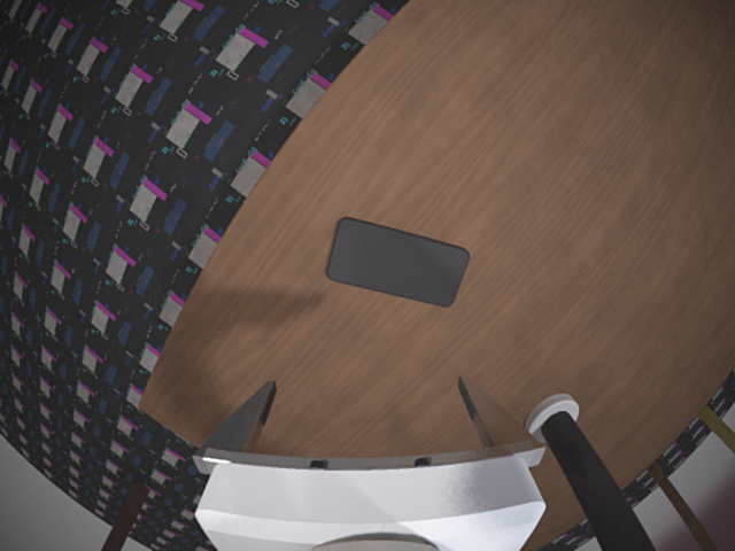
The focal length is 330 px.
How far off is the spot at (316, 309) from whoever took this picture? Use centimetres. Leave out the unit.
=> 37.1
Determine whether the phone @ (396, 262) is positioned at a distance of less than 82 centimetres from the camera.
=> Yep.
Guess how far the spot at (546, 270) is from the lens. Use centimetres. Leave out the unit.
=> 36.2
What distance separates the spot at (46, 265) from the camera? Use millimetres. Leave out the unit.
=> 1264
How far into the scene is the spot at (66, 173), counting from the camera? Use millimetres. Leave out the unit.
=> 1117
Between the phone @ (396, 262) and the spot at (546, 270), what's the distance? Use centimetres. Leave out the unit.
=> 18.4
